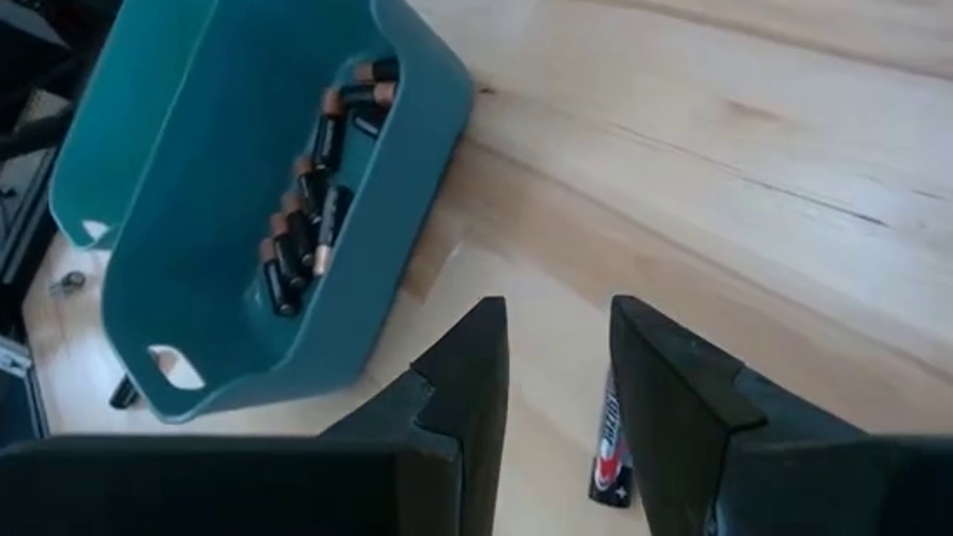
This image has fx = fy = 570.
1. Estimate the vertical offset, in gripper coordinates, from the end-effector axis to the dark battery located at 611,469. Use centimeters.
down 7.6 centimeters
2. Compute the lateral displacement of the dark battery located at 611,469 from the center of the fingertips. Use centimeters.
right 2.4 centimeters
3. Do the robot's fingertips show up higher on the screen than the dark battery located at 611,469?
yes
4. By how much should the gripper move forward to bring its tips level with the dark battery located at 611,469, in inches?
about 1.7 inches
